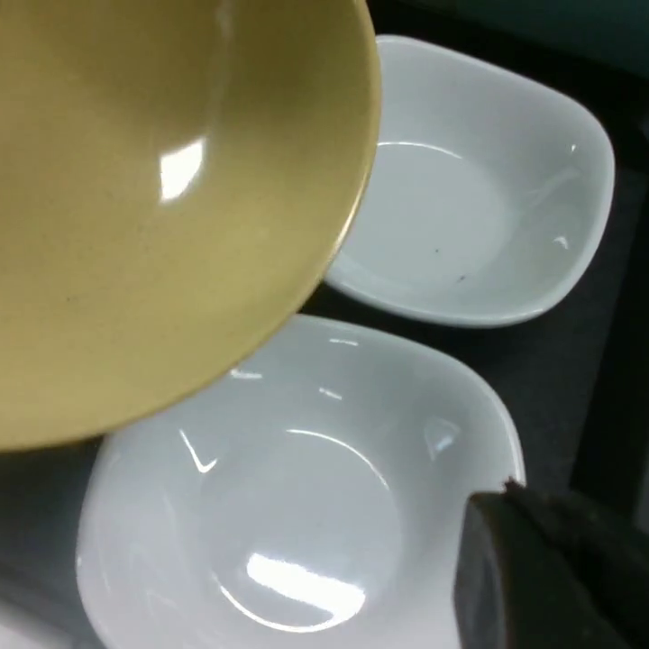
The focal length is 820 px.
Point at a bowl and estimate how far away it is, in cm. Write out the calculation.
Pixel: (273, 501)
Edges: (90, 482), (503, 482)
Apparent span = 503 − 90 = 413 px
True span ≈ 12.6 cm
Depth = focal length × true span ÷ apparent span = 820 × 12.6 ÷ 413 = 25.0 cm
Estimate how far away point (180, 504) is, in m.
0.265
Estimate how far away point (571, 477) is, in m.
0.281
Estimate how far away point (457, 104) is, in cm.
33.5
